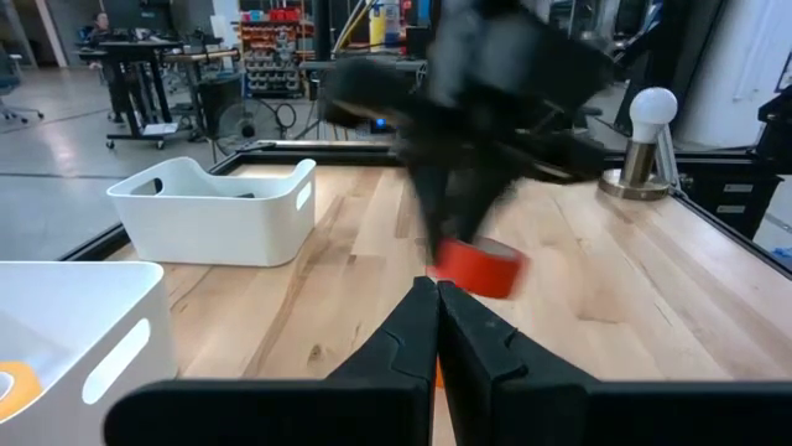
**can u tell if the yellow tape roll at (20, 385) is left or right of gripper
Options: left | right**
left

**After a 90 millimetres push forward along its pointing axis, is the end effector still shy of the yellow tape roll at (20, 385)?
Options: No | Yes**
Yes

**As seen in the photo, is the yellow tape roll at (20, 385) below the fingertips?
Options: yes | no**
yes

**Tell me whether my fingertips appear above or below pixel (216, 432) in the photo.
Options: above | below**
above

